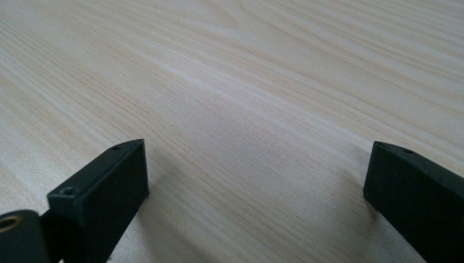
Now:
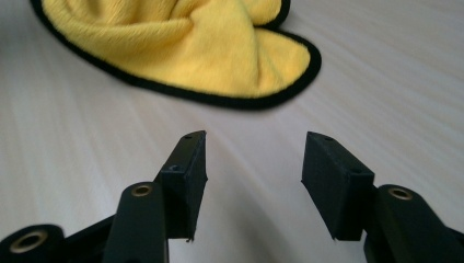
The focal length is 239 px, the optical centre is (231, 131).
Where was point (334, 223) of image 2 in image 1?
on the gripper
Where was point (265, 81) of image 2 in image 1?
out of view
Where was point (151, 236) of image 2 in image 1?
on the gripper
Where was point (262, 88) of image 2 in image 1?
out of view
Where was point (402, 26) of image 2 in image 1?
out of view
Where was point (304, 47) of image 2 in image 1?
out of view
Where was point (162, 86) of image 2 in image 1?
out of view
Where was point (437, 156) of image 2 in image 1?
out of view
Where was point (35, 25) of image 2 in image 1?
out of view
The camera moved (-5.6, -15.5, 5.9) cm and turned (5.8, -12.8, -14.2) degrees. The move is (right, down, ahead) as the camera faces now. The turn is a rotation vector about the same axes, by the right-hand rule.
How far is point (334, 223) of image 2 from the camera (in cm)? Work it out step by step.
In image 1: it moves with the camera, so can't triangulate
Depth by eye ≈ 7.6 cm
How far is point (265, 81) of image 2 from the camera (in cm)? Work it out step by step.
In image 1: out of view, so can't triangulate
Depth by eye ≈ 18.0 cm
